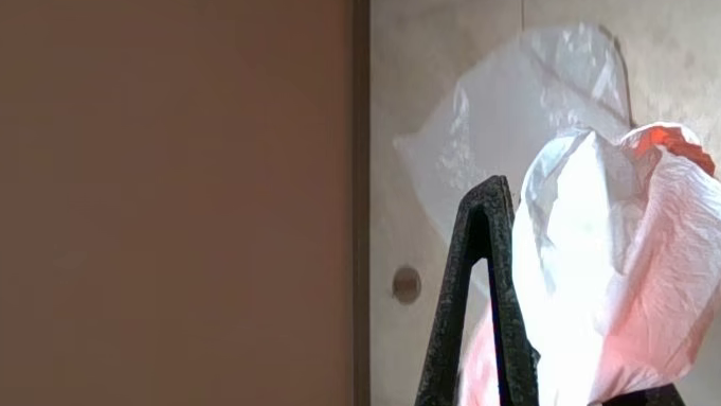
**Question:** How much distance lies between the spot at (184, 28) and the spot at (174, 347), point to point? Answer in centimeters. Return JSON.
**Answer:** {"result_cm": 40.9}

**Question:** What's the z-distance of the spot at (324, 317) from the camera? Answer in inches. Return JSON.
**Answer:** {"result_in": 42.4}

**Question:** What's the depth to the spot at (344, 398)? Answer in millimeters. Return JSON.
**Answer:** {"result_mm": 1090}

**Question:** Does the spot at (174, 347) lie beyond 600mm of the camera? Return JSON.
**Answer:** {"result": true}

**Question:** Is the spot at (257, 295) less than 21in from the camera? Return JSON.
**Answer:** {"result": false}

